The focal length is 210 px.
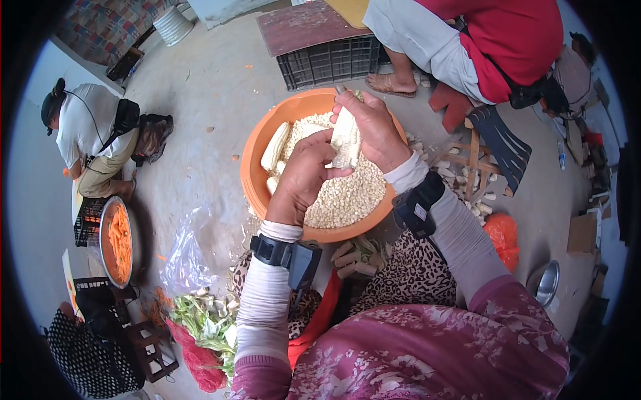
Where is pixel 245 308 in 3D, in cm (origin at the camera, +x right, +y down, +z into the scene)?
(-11.0, 16.5, 25.0)

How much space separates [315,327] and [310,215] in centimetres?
36.8

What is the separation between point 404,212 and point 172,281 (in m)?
0.883

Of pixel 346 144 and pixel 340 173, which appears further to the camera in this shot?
pixel 340 173

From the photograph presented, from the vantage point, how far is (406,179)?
10.16 inches

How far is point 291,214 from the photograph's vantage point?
267 mm

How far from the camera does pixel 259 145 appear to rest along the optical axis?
2.110 feet

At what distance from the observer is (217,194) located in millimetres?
815

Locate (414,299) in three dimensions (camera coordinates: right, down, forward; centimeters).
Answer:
(19.0, 21.6, 35.0)

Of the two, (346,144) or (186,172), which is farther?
(186,172)

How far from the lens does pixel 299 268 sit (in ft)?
0.814

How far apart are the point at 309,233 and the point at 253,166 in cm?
27.6

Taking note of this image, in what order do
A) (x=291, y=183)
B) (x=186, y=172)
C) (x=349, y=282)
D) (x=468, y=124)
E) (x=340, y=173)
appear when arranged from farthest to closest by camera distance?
1. (x=186, y=172)
2. (x=349, y=282)
3. (x=468, y=124)
4. (x=340, y=173)
5. (x=291, y=183)

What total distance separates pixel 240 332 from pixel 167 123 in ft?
3.971

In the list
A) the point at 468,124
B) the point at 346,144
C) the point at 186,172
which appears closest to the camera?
the point at 346,144

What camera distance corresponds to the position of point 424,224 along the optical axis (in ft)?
0.777

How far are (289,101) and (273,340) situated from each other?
0.672 meters

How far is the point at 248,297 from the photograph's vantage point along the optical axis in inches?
9.97

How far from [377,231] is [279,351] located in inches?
22.56

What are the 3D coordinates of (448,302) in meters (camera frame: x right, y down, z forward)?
(0.264, 0.224, 0.323)

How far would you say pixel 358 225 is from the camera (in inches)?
24.18

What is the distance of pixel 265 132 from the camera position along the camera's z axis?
65.2cm

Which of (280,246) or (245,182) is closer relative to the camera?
(280,246)
